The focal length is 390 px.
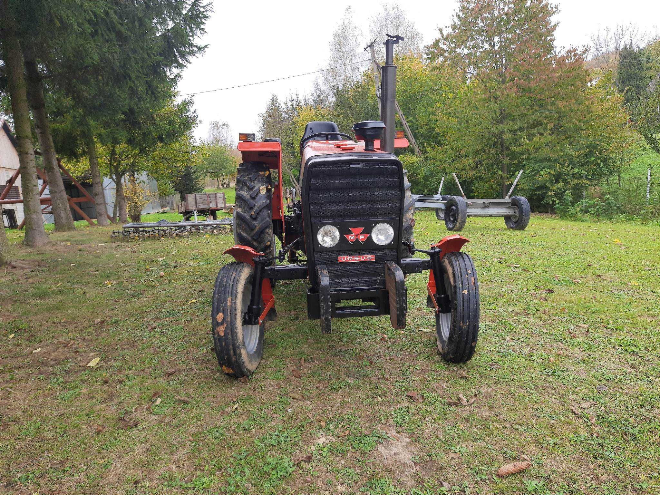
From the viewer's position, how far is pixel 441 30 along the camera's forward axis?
16.7 m

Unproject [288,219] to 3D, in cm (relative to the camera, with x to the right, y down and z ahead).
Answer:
(-48, -32, 450)

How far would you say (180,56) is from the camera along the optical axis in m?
9.78

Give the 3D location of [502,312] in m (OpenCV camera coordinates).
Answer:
(1.79, 0.67, 4.04)

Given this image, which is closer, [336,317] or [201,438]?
[201,438]

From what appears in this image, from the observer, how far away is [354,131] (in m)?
3.36

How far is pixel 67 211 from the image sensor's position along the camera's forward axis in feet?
39.9

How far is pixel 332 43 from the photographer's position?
127ft

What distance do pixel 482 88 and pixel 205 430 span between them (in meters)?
15.5

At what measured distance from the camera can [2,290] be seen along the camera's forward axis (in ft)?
17.3

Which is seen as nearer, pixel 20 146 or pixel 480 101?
pixel 20 146

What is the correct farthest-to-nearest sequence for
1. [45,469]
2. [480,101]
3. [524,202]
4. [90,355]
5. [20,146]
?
[480,101] → [524,202] → [20,146] → [90,355] → [45,469]

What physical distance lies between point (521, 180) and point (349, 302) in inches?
478

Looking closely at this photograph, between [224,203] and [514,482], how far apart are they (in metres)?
15.0

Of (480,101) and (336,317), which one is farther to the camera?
(480,101)

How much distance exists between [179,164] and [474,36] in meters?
15.8

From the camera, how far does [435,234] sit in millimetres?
9008

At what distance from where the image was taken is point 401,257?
297cm

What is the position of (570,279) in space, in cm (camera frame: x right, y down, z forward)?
(308, 41, 500)

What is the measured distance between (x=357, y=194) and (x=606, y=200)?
38.6 feet

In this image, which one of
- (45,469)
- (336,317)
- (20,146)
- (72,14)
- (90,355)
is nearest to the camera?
(45,469)

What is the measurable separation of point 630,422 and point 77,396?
3610 millimetres

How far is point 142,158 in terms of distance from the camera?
19953 millimetres
